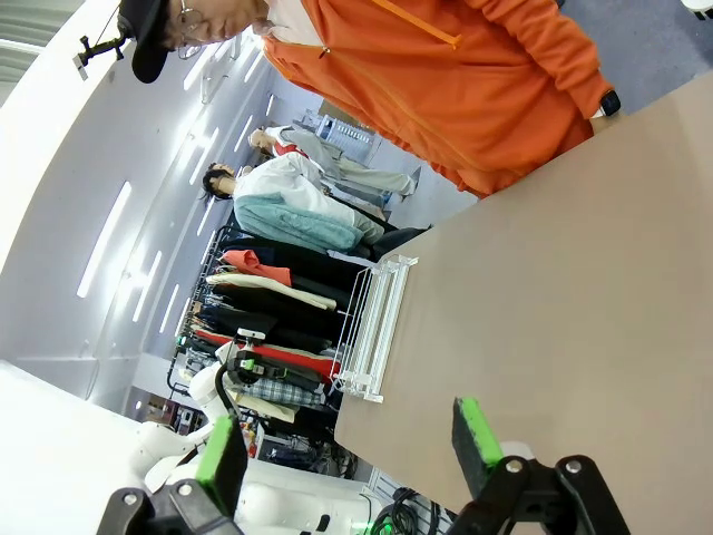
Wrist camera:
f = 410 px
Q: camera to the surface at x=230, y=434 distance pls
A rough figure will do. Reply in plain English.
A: The surface at x=230, y=434 lies at roughly 12 cm from the camera.
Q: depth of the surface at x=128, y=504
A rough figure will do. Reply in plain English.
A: In camera coordinates, the surface at x=128, y=504 has a depth of 8 cm.
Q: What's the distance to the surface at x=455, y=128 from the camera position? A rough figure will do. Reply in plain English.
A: The surface at x=455, y=128 is at a depth of 56 cm.
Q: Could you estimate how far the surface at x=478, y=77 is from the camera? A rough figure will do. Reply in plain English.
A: The image puts the surface at x=478, y=77 at a depth of 51 cm.
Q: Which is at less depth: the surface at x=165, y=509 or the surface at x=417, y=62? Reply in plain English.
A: Of the surface at x=165, y=509 and the surface at x=417, y=62, the lower depth value goes to the surface at x=165, y=509.
